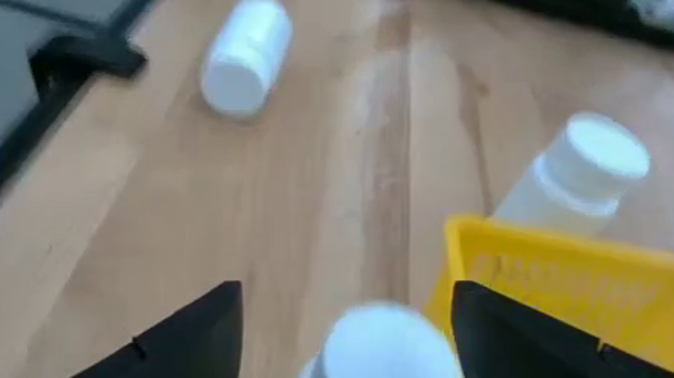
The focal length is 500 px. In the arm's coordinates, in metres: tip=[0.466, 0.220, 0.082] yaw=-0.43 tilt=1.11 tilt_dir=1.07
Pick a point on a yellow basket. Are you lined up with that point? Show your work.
Yellow basket: at (653, 299)
Where the gripper would land if lowered vertically: (330, 334)
Gap right in the picture ≈ 0.138 m
Gap up in the picture ≈ 0.045 m
Picture right, in the arm's axes = (cos(yaw), sin(yaw)) = (cos(-0.43), sin(-0.43)) = (0.909, -0.417)
Picture up, in the arm's axes = (-sin(yaw), cos(yaw)) = (0.417, 0.909)
Move = gap right · picture right + gap up · picture up = 0.138 · (0.909, -0.417) + 0.045 · (0.417, 0.909) = (0.144, -0.017) m
New position = tip + move = (0.466, 0.220) + (0.144, -0.017) = (0.610, 0.203) m
Distance to move = √(0.144² + (-0.017)²) = 0.145 m
Lined up (within 0.02 m)? 0.145 ≥ 0.02, so no
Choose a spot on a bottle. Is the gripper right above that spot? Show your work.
Bottle: at (564, 197)
Where the gripper would land if lowered vertically: (330, 334)
Gap right in the picture ≈ 0.108 m
Gap up in the picture ≈ 0.085 m
Picture right, in the arm's axes = (cos(yaw), sin(yaw)) = (cos(-0.43), sin(-0.43)) = (0.909, -0.417)
Picture up, in the arm's axes = (-sin(yaw), cos(yaw)) = (0.417, 0.909)
Move = gap right · picture right + gap up · picture up = 0.108 · (0.909, -0.417) + 0.085 · (0.417, 0.909) = (0.134, 0.032) m
New position = tip + move = (0.466, 0.220) + (0.134, 0.032) = (0.600, 0.252) m
Distance to move = √(0.134² + 0.032²) = 0.138 m
Lined up (within 0.02 m)? 0.138 ≥ 0.02, so no
